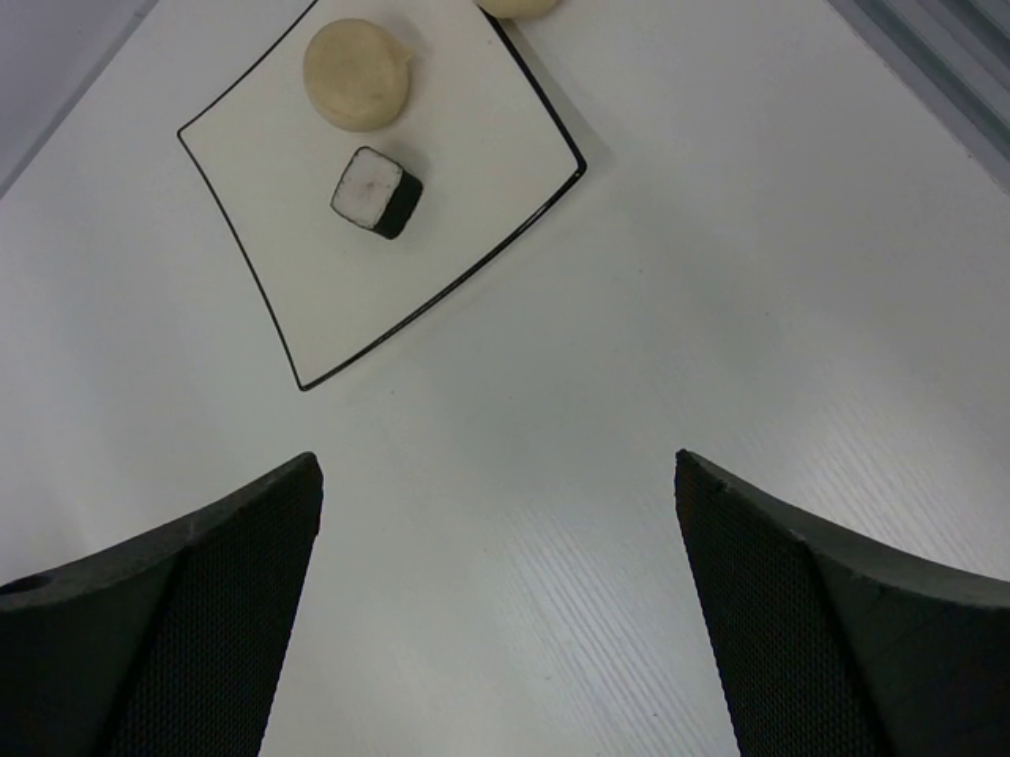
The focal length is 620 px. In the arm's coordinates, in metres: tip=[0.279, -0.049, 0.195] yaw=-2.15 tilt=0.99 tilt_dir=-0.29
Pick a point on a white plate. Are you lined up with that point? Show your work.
White plate: at (490, 149)
Spot straight below the gripper: (640, 439)
Offset right in the picture: about -0.078 m
Offset up in the picture: about 0.163 m
Picture right, in the arm's axes = (cos(yaw), sin(yaw)) = (cos(-2.15), sin(-2.15)) = (-0.547, -0.837)
Picture up, in the arm's axes = (-sin(yaw), cos(yaw)) = (0.837, -0.547)
Move = offset right * picture right + offset up * picture up = -0.078 * (-0.547, -0.837) + 0.163 * (0.837, -0.547) = (0.179, -0.024) m
New position = tip + move = (0.279, -0.049) + (0.179, -0.024) = (0.458, -0.073) m
Distance to move = sqrt(0.179^2 + (-0.024)^2) = 0.181 m
Lined up (within 0.02 m)? 0.181 >= 0.02, so no
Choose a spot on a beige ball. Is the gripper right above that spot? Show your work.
Beige ball: at (355, 70)
Spot straight below the gripper: (640, 439)
Offset right in the picture: about -0.144 m
Offset up in the picture: about 0.207 m
Picture right, in the arm's axes = (cos(yaw), sin(yaw)) = (cos(-2.15), sin(-2.15)) = (-0.547, -0.837)
Picture up, in the arm's axes = (-sin(yaw), cos(yaw)) = (0.837, -0.547)
Move = offset right * picture right + offset up * picture up = -0.144 * (-0.547, -0.837) + 0.207 * (0.837, -0.547) = (0.252, 0.007) m
New position = tip + move = (0.279, -0.049) + (0.252, 0.007) = (0.531, -0.042) m
Distance to move = sqrt(0.252^2 + 0.007^2) = 0.252 m
Lined up (within 0.02 m)? 0.252 >= 0.02, so no
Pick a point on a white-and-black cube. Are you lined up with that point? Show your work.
White-and-black cube: at (376, 196)
Spot straight below the gripper: (640, 439)
Offset right in the picture: about -0.139 m
Offset up in the picture: about 0.137 m
Picture right, in the arm's axes = (cos(yaw), sin(yaw)) = (cos(-2.15), sin(-2.15)) = (-0.547, -0.837)
Picture up, in the arm's axes = (-sin(yaw), cos(yaw)) = (0.837, -0.547)
Move = offset right * picture right + offset up * picture up = -0.139 * (-0.547, -0.837) + 0.137 * (0.837, -0.547) = (0.191, 0.041) m
New position = tip + move = (0.279, -0.049) + (0.191, 0.041) = (0.470, -0.008) m
Distance to move = sqrt(0.191^2 + 0.041^2) = 0.195 m
Lined up (within 0.02 m)? 0.195 >= 0.02, so no
